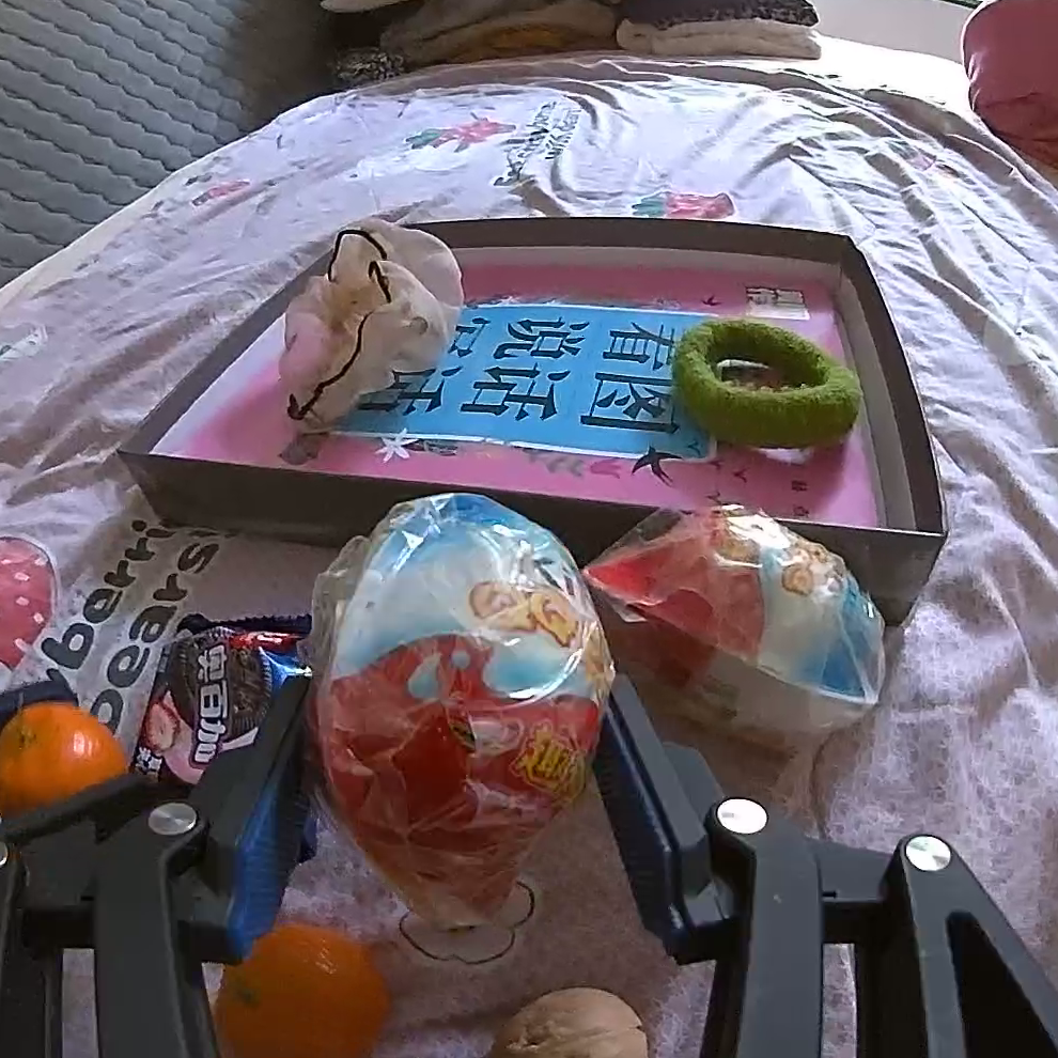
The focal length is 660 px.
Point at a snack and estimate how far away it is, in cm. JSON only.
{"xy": [456, 644], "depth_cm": 9.1}
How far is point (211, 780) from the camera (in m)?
0.086
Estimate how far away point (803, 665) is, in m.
0.123
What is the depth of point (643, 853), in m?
0.079
